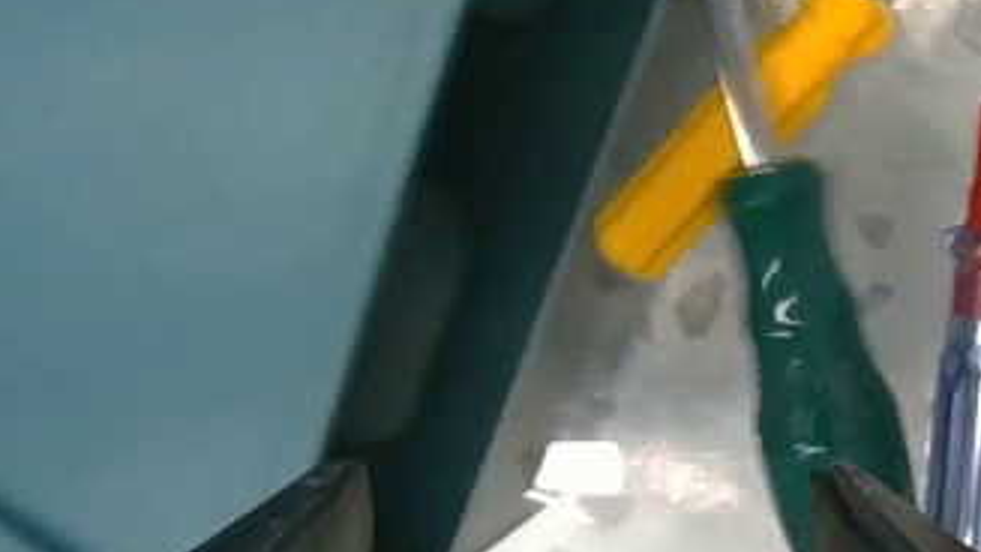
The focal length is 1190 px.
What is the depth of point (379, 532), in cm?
28.3
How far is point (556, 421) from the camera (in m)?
0.358
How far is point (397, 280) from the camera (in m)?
0.268
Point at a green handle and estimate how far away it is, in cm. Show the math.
Pixel: (826, 409)
Edges: (759, 379), (867, 352)
Size in pixels = sqrt((867 - 759)**2 + (379 - 352)**2) = 111 px
Real size ~ 2.0 cm
Distance = focal length * real size / size in pixels = 1190 * 2.0 / 111 = 21.4 cm
